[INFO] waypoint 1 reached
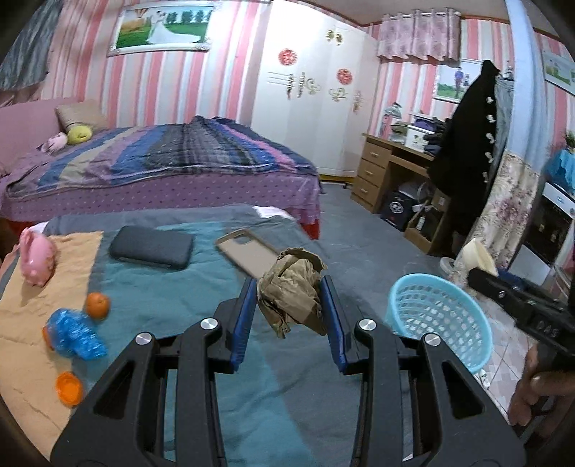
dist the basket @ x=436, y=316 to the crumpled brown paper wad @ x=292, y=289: 48.0 centimeters.
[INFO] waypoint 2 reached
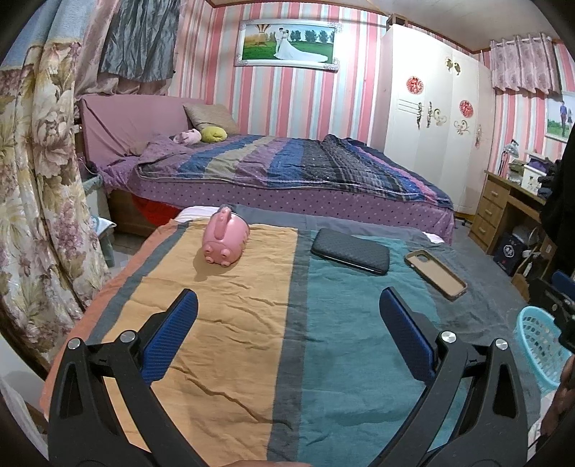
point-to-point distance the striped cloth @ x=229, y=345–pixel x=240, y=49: 315.8 centimeters.
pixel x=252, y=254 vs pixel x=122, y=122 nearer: Pixel x=252, y=254.
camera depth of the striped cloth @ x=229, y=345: 22.4 centimeters.
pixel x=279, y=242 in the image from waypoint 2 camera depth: 42.1 centimeters.
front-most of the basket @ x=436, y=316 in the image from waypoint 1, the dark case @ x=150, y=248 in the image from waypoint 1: The dark case.
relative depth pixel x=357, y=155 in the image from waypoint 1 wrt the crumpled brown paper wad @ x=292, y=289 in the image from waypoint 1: 260.2 centimeters.
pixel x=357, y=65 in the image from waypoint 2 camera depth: 211.8 centimeters.
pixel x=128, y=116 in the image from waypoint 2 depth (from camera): 122.2 centimeters.
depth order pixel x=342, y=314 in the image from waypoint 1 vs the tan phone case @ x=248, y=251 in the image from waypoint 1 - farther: The tan phone case @ x=248, y=251 in the image from waypoint 1.
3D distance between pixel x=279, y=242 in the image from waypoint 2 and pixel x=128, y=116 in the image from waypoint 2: 170.2 centimeters.
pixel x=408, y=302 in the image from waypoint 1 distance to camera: 41.3 centimeters.
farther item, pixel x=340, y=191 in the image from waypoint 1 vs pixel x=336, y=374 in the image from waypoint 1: Pixel x=340, y=191 in the image from waypoint 1.
